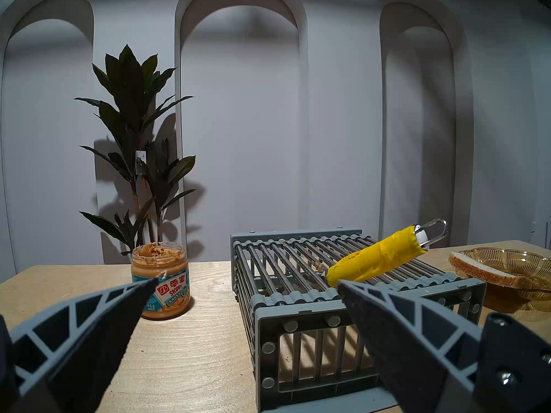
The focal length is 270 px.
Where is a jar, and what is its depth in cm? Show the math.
Position in the image: (158, 259)
Opposite edges: (157, 242), (165, 318)
Size in pixels = √((165 − 157)² + (318 − 242)²) = 76 px
Actual size ≈ 10.3 cm
Depth = focal length × actual size / size in pixels = 270 × 10.3 / 76 = 36.6 cm
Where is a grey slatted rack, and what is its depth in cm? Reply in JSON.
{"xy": [309, 385], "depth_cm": 20.7}
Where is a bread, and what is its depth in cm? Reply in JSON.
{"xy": [459, 261], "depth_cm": 36.1}
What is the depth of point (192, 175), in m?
1.785
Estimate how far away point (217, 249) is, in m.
1.871
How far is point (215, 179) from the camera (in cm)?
180.3
